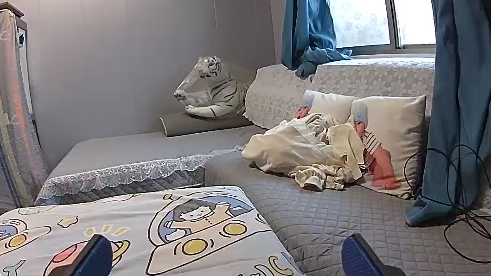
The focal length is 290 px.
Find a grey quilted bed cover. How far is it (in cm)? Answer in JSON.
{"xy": [335, 212], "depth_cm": 81.3}
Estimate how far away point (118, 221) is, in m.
0.60
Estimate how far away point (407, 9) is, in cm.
133.5
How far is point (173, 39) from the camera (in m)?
2.31
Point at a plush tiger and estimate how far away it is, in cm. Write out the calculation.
Position in the image: (209, 91)
Opposite edges: (188, 74), (241, 113)
Apparent size = √((241 - 188)² + (113 - 74)²) = 66 px
True size ≈ 54.4 cm
Distance from the camera = focal length · true size / apparent size = 290 · 54.4 / 66 = 239.0 cm
